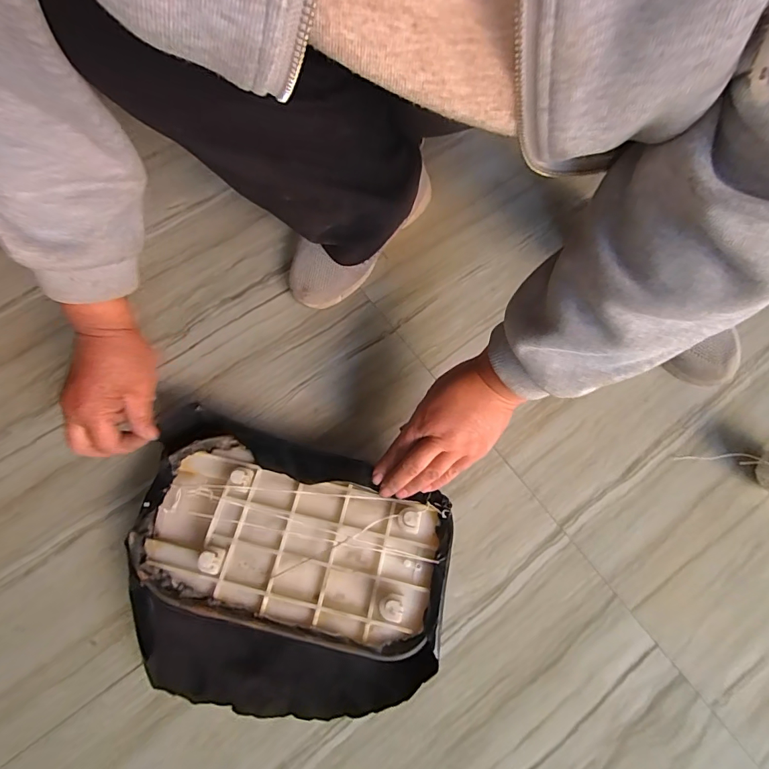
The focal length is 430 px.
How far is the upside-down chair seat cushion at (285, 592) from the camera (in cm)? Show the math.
Opposite edges: (126, 555), (450, 555)
True size ≈ 30.5 cm
Apparent size = 450 - 126 = 324 px
Depth = focal length · true size / apparent size = 430 · 30.5 / 324 = 40.5 cm
